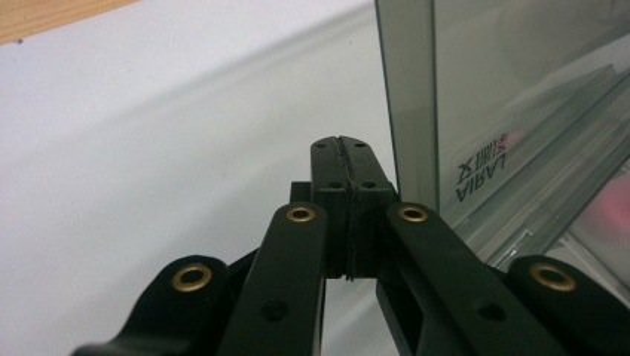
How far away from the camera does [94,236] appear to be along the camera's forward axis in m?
0.130

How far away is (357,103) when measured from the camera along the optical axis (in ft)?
0.581

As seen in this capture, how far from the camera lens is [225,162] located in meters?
0.152

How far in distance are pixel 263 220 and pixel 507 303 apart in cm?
10.5

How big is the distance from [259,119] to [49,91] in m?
0.101

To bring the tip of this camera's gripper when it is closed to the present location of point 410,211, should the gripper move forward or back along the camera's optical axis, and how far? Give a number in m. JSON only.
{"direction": "back", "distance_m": 0.031}

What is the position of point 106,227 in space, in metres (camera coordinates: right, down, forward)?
(-0.086, 0.020, 0.132)

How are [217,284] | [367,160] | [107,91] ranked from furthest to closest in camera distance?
[107,91] > [367,160] > [217,284]

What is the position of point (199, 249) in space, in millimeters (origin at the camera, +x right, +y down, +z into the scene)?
(-48, 30, 133)

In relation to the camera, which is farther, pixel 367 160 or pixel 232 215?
pixel 232 215

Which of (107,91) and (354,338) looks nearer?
(354,338)

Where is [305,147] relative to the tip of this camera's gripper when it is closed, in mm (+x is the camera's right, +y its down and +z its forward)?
(-15, -17, 49)

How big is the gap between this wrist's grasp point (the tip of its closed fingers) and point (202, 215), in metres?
0.066

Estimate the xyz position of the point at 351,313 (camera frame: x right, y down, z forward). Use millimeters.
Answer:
(15, 55, 131)

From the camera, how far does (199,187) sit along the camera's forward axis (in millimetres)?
144

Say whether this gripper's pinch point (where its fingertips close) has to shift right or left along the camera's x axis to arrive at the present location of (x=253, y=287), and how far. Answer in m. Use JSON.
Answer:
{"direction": "left", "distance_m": 0.021}

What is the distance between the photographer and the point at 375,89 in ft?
0.600

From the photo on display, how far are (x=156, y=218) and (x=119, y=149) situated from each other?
40 mm

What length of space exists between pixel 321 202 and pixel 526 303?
4.9 cm

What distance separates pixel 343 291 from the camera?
0.440 ft

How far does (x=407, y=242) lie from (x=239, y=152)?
0.107m

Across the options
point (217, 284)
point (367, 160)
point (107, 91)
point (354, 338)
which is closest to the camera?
point (217, 284)

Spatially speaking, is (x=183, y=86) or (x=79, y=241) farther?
(x=183, y=86)

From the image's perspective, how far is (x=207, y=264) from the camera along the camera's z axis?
0.065 metres

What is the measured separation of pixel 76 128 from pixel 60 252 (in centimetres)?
5.9

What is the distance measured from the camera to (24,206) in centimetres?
13.0

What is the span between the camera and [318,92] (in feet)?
0.579
